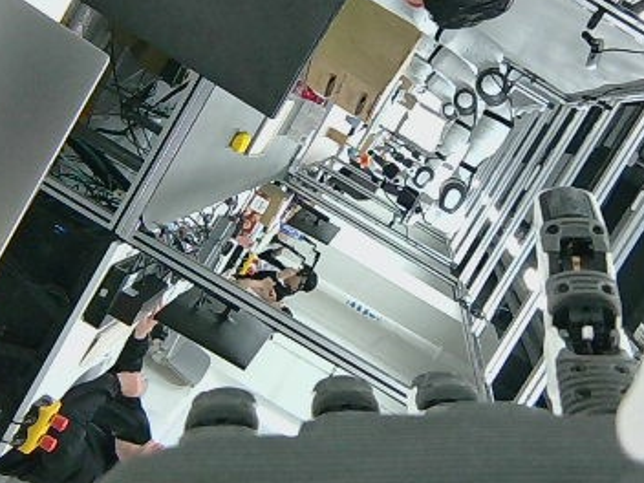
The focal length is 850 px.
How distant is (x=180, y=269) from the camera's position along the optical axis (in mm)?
2351

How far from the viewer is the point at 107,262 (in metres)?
2.289

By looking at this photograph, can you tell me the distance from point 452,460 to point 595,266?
17.7 centimetres

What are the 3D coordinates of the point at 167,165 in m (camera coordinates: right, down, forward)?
(-0.400, -0.199, 2.239)

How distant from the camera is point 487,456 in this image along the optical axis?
0.367 feet

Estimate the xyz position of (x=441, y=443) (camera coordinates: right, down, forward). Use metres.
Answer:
(0.016, 0.027, 0.114)

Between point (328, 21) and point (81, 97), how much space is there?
1.074ft

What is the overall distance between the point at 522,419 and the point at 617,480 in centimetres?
2.2

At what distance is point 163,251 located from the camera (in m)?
2.333

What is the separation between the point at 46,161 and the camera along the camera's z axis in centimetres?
89.8

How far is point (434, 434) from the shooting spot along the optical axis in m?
0.117

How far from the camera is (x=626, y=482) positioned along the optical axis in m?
0.095

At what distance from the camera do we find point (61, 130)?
895 millimetres

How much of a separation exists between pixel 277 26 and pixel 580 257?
460 millimetres

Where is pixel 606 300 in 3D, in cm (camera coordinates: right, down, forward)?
(8.6, 1.8, 25.4)

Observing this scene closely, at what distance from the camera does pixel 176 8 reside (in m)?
0.701

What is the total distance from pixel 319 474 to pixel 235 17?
624mm
